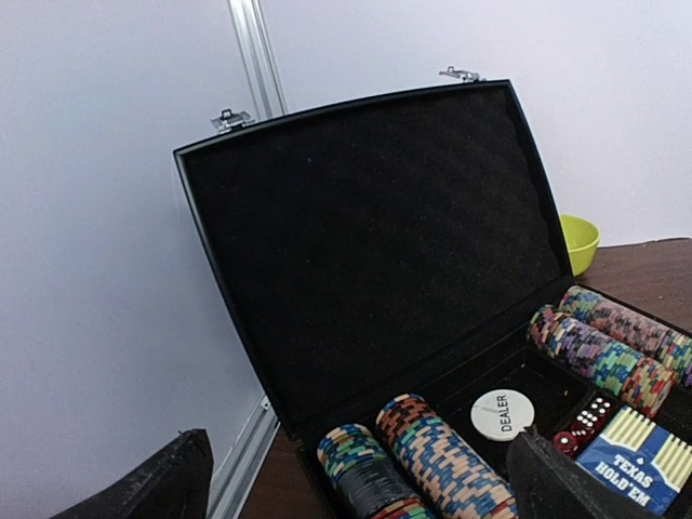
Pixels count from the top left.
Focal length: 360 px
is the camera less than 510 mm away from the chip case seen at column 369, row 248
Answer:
Yes.
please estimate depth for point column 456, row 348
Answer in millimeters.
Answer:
270 mm.
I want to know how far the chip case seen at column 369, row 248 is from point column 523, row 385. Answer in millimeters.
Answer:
162 mm.
